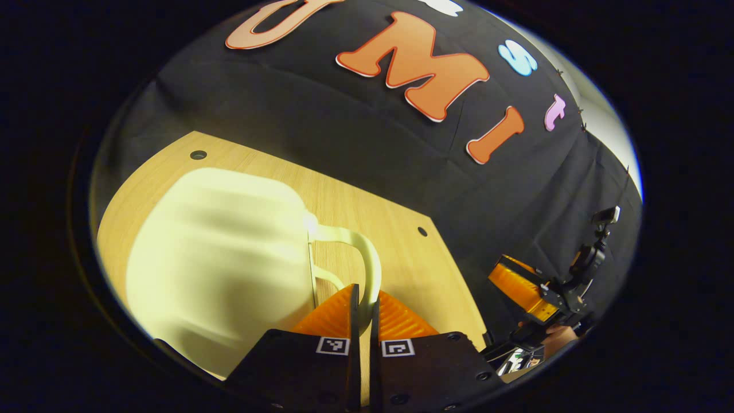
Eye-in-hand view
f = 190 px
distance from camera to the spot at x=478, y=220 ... 24.8 inches
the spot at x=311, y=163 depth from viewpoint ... 22.1 inches
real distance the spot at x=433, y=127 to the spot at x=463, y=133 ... 4.4 inches
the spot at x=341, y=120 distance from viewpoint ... 17.8 inches
